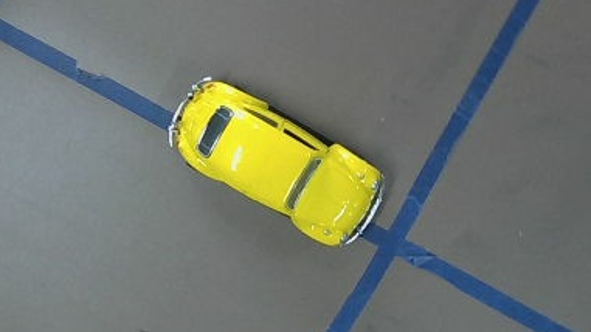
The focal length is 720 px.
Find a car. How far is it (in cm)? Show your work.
Position in the image: (224, 129)
Edge pixels: (180, 105), (372, 218)
Size in pixels = sqrt((372 - 180)**2 + (218 - 105)**2) = 223 px
Real size ~ 11.4 cm
Distance from the camera = focal length * real size / size in pixels = 720 * 11.4 / 223 = 36.8 cm
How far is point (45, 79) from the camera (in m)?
0.381
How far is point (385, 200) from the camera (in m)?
0.387
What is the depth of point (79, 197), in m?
0.389
